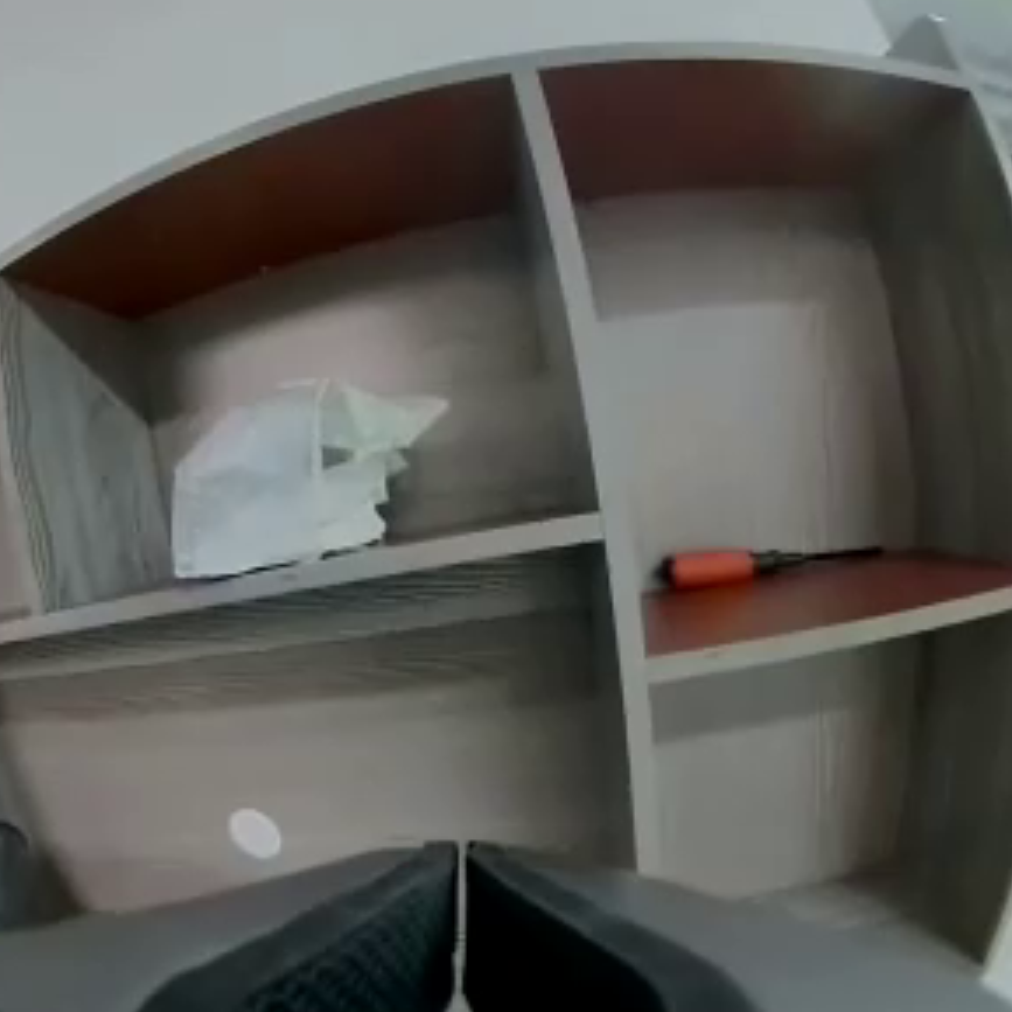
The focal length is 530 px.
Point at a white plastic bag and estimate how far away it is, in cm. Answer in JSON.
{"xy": [292, 474], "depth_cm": 21.4}
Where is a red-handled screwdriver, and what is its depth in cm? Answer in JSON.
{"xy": [698, 565], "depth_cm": 31.7}
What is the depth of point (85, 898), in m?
0.458
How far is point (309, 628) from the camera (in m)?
0.359
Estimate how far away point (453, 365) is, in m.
0.331
